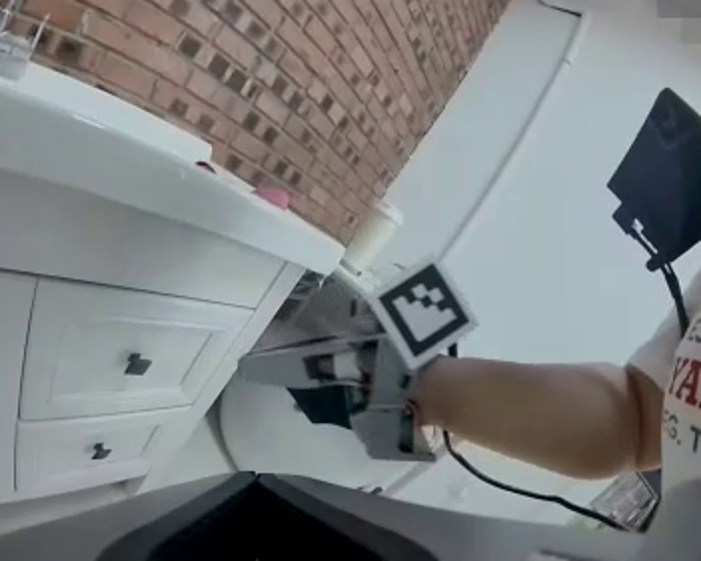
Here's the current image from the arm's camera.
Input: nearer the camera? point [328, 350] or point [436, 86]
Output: Point [328, 350], I think.
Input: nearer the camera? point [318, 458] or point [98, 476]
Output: Point [98, 476], I think.
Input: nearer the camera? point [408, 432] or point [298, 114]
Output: Point [408, 432], I think.
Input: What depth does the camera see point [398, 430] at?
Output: I'd say 239 mm.
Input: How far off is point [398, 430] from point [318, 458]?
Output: Close to 669 mm.
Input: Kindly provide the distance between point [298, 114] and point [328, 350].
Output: 1099 mm or so.
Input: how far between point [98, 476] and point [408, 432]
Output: roughly 598 mm
